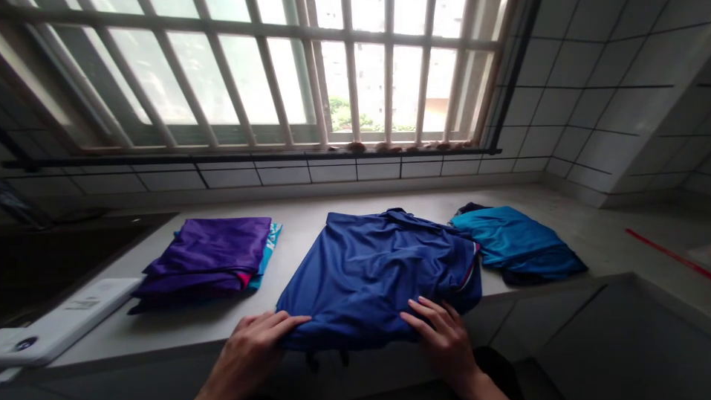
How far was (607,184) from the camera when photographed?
61.2 cm

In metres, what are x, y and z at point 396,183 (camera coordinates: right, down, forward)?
(0.149, -0.079, 0.826)

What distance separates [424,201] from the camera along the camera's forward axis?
30.06 inches

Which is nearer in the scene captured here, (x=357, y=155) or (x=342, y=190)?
(x=357, y=155)

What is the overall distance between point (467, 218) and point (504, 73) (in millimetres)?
563

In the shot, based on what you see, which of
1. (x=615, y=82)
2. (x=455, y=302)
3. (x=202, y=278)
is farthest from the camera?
(x=615, y=82)

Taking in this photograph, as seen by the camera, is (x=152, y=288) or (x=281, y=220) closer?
(x=152, y=288)

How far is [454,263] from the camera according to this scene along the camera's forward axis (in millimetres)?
449

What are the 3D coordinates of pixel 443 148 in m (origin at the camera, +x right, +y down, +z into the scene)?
(0.298, -0.229, 0.753)

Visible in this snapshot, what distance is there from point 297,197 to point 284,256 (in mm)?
355

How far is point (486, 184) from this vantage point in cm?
84.5

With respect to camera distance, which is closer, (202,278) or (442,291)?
(442,291)

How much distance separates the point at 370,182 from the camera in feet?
2.676

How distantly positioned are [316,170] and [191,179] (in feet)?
1.158

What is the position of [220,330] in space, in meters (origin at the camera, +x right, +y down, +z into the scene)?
(-0.210, 0.275, 0.419)

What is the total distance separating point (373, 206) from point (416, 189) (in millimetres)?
211

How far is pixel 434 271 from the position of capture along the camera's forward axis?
1.358ft

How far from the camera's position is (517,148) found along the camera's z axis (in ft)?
2.503

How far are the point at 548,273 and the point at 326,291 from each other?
42.1cm

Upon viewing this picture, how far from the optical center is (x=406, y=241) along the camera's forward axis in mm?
541

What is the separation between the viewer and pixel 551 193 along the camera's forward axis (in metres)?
0.749

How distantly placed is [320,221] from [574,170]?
35.21 inches

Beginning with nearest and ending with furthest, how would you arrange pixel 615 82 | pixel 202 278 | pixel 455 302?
pixel 455 302 → pixel 202 278 → pixel 615 82
